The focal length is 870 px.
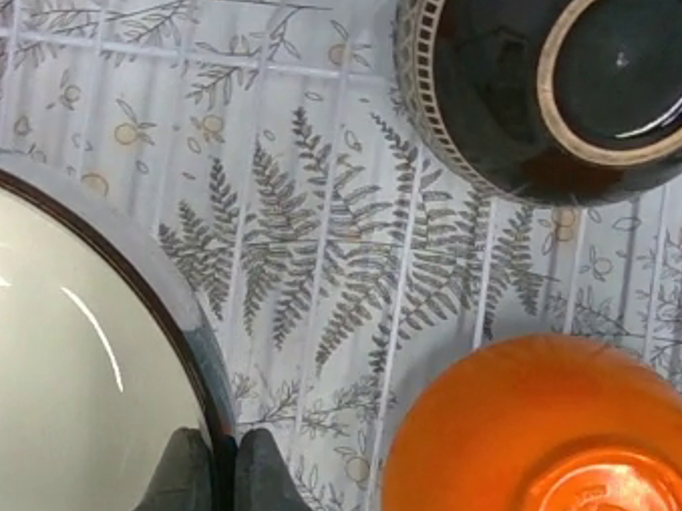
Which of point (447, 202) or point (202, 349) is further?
point (447, 202)

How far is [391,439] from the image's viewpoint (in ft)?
1.105

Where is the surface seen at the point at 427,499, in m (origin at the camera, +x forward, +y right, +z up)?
(0.280, 0.027, -0.079)

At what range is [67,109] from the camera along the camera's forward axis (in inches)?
13.20

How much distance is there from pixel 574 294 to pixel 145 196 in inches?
6.68

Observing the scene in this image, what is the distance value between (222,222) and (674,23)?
0.168 m

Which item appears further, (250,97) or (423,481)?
(250,97)

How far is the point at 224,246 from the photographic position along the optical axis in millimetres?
337

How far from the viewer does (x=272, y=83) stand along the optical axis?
344 millimetres

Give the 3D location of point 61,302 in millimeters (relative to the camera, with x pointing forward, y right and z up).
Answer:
(153, -51, -8)

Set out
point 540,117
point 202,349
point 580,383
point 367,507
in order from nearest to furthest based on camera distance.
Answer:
point 202,349 → point 540,117 → point 580,383 → point 367,507

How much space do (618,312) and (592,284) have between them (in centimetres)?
1.5

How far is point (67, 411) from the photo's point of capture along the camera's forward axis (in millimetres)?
154

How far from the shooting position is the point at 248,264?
337 millimetres

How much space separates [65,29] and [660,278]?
250 millimetres

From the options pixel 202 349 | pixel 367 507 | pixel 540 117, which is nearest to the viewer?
pixel 202 349

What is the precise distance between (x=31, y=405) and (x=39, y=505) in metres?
0.019

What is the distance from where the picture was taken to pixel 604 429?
0.264 m

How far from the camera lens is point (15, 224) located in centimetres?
14.8

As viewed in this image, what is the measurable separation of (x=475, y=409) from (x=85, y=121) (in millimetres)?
183

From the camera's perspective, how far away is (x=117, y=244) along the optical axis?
0.128 metres

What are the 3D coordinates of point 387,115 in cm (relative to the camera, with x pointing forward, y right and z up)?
(34.8, 1.7, 5.3)

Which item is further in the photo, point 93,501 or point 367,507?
point 367,507
